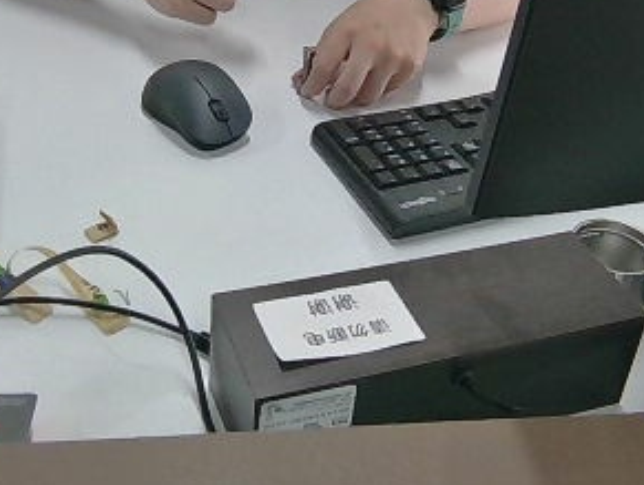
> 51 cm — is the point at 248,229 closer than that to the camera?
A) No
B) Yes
A)
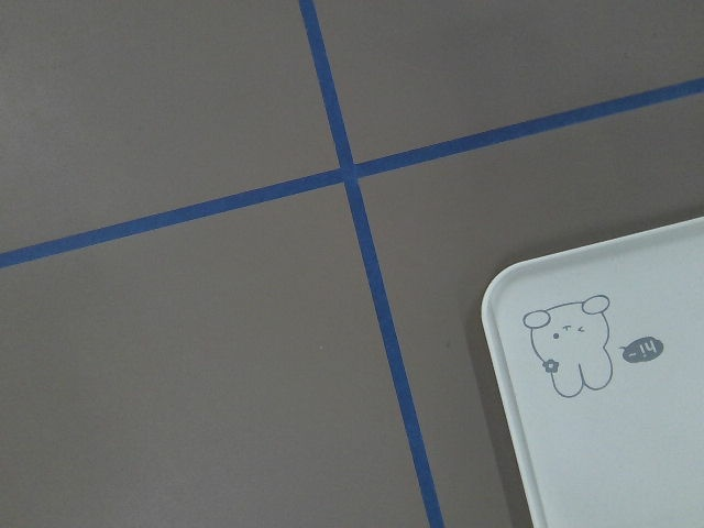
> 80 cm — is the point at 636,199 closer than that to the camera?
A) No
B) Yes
B)
